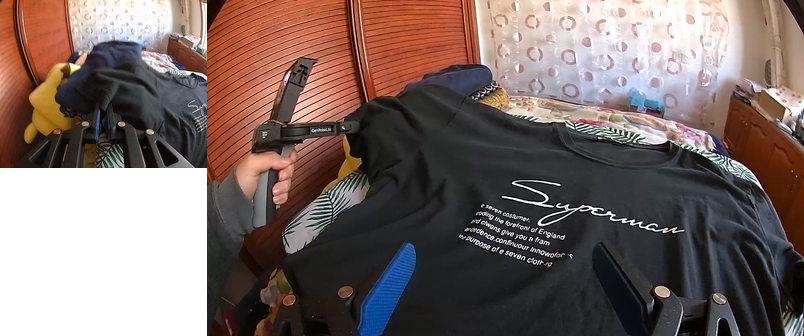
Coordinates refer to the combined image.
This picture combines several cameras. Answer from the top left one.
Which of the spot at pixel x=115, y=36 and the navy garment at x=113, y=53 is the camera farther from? the spot at pixel x=115, y=36
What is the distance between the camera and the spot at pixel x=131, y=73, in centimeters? approx. 15.0 cm
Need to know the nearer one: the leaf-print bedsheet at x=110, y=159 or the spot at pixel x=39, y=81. the leaf-print bedsheet at x=110, y=159
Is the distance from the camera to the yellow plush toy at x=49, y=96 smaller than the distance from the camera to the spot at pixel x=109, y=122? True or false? false
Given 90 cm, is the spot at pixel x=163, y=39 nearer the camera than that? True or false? false
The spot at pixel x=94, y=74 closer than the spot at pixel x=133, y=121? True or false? false
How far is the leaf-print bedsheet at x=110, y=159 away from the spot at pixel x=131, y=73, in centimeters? approx. 14.4 cm
